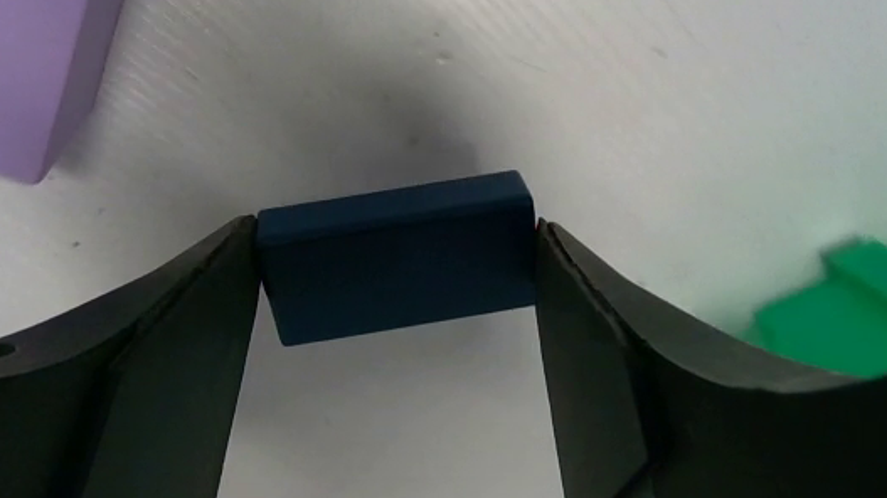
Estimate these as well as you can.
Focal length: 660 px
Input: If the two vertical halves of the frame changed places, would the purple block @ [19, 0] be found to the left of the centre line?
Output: no
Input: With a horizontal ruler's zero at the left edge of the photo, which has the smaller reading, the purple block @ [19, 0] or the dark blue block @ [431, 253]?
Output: the purple block
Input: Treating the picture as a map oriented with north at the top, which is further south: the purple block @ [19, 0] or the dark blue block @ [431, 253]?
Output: the dark blue block
